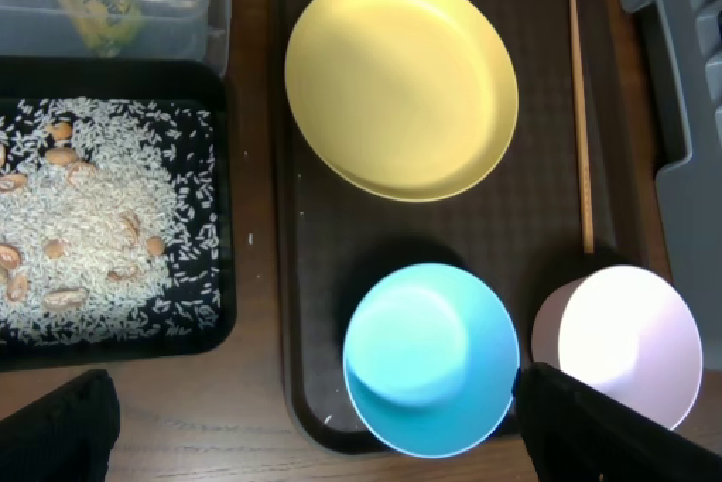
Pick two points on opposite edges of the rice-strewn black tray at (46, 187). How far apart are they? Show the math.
True size ≈ 19.0 cm
Edges: (46, 60), (46, 365)
Size in the image = 365 − 60 = 305 px
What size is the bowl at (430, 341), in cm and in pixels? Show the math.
True size ≈ 11.9 cm
Edges: (431, 265), (431, 457)
Size in the image = 457 − 265 = 192 px
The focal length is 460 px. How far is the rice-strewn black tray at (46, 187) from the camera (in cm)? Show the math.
Distance from the camera = focal length × true size ÷ size in the image = 460 × 19.0 ÷ 305 = 28.7 cm
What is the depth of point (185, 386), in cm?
30.1
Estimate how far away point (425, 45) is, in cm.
37.0
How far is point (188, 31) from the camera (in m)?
0.282
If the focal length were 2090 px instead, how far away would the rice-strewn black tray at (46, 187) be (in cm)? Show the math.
Distance from the camera = focal length × true size ÷ size in the image = 2090 × 19.0 ÷ 305 = 130.2 cm
